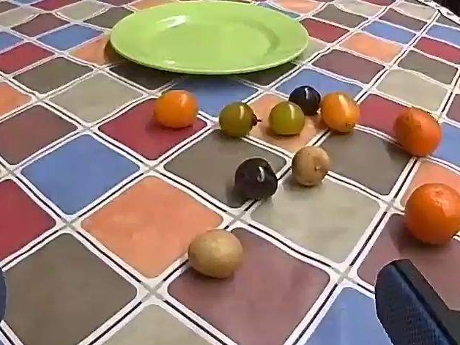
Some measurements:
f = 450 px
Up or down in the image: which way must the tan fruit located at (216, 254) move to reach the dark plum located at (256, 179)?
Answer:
Up.
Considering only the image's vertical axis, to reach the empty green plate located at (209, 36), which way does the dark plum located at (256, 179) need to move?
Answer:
Up.
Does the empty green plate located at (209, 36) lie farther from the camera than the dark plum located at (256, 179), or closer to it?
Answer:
Farther.
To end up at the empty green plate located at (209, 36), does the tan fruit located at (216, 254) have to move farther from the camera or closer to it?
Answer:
Farther.
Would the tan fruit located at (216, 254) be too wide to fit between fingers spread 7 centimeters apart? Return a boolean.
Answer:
False
